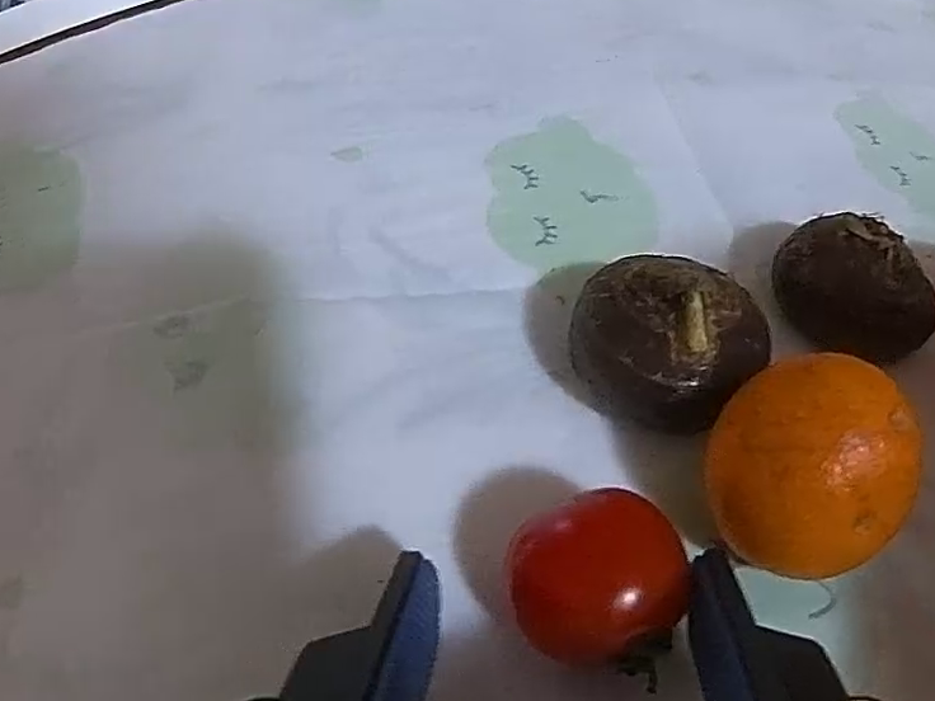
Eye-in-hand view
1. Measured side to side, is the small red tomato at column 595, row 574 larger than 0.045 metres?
No
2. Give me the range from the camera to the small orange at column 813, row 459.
Approximately 0.115 metres
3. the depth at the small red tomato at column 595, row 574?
Approximately 0.109 metres
